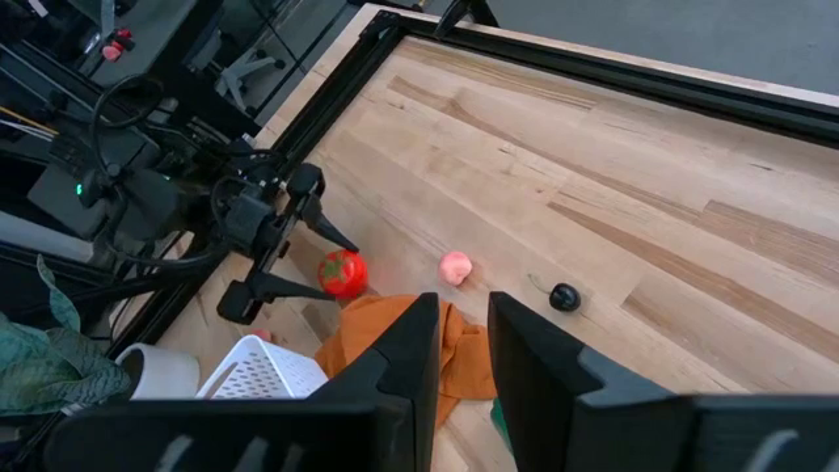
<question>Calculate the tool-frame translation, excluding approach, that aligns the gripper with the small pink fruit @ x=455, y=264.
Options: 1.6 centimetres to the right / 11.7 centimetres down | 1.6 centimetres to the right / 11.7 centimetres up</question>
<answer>1.6 centimetres to the right / 11.7 centimetres down</answer>
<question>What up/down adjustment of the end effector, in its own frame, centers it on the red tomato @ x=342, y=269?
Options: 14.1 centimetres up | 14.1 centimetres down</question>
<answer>14.1 centimetres down</answer>
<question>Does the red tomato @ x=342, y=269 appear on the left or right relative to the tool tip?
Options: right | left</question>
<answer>left</answer>
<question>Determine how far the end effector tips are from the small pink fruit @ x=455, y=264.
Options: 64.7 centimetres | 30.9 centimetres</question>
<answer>30.9 centimetres</answer>
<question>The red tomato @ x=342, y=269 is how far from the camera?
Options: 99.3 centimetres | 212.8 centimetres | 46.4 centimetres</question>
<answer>46.4 centimetres</answer>
